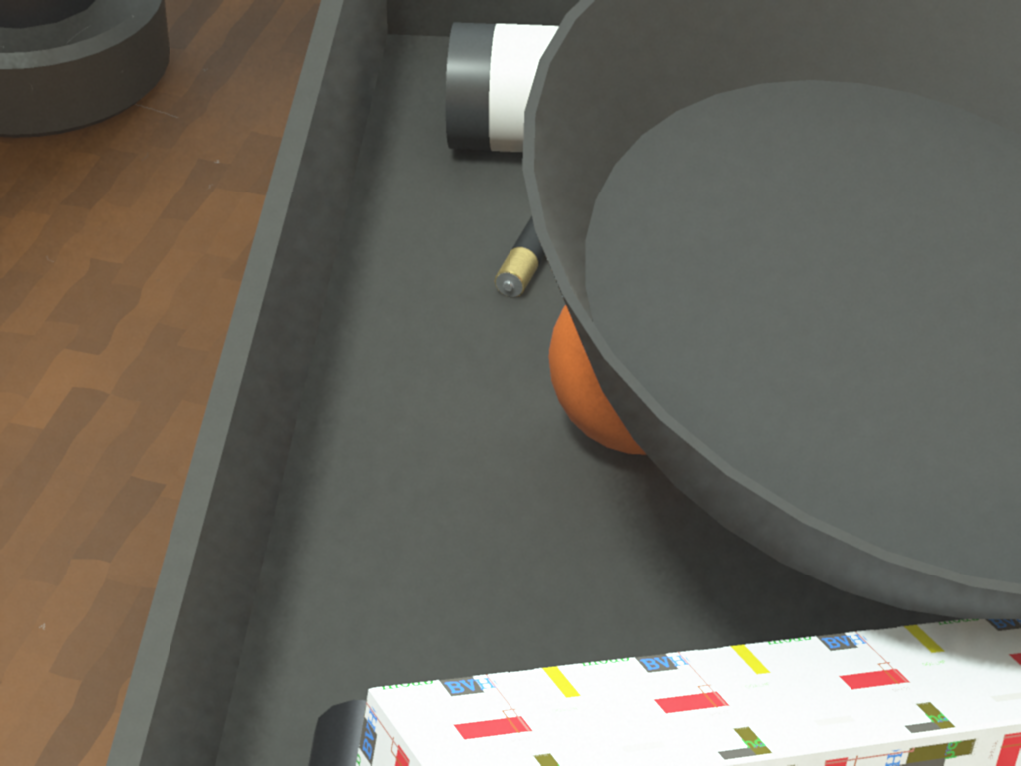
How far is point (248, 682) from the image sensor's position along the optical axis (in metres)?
0.672

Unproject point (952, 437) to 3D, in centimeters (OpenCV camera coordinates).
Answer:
(11.8, 1.4, 66.1)

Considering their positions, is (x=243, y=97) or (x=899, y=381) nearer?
(x=899, y=381)

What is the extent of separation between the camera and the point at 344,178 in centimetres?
84.0

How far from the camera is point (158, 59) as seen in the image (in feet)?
2.978

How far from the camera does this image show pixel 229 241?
839 millimetres

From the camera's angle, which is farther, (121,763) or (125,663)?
(125,663)

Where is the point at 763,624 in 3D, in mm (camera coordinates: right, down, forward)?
(70, 67, 689)

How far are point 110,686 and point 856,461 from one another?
0.691ft

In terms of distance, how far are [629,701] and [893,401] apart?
5.56 inches

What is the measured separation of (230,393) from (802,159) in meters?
0.182

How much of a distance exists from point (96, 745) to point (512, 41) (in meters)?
0.308

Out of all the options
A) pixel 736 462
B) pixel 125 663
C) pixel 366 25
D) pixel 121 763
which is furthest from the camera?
pixel 366 25

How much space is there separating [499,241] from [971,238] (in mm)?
183

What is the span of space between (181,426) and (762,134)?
0.651 feet

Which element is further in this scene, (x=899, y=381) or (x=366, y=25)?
(x=366, y=25)

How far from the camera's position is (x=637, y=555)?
2.335 ft

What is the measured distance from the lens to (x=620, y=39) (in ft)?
2.263

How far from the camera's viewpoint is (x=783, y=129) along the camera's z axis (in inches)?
28.43

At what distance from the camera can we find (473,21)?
3.062 feet

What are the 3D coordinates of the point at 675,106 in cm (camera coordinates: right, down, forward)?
(4.8, -8.0, 71.6)

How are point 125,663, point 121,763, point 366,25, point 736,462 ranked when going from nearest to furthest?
point 121,763
point 736,462
point 125,663
point 366,25

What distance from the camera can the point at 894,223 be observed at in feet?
2.322
